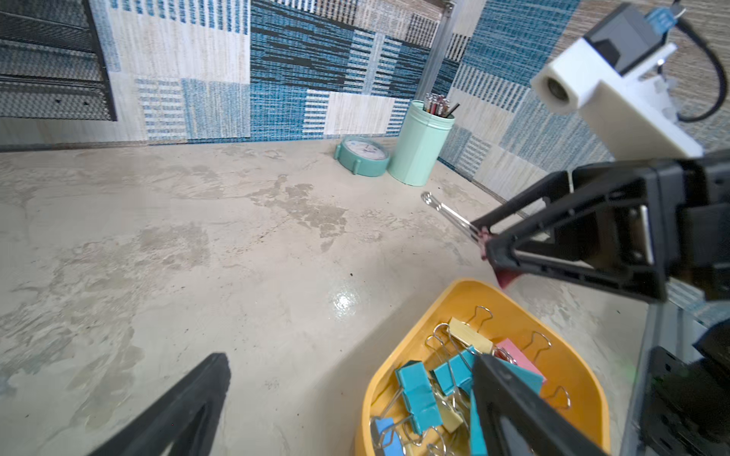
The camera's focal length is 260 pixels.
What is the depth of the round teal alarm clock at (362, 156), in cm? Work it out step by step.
True size: about 12.2 cm
Endpoints: (337, 147), (387, 166)
Apparent size = sqrt((387 - 337)^2 + (166 - 147)^2) = 53 px
Depth = focal length * true size / apparent size = 260 * 12.2 / 53 = 59.8 cm
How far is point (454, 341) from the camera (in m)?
0.304
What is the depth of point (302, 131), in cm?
67.3
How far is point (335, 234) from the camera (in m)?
0.410
